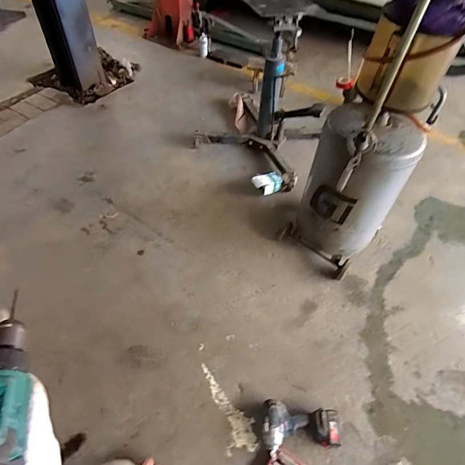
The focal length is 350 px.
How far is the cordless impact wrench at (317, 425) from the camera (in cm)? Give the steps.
Edges: (261, 431), (339, 431)
Real span parallel to the image plane ≈ 27.8 cm
Span in the image = 339 - 261 = 78 px
Distance from the camera = focal length · real span / span in the image = 350 · 27.8 / 78 = 124.7 cm
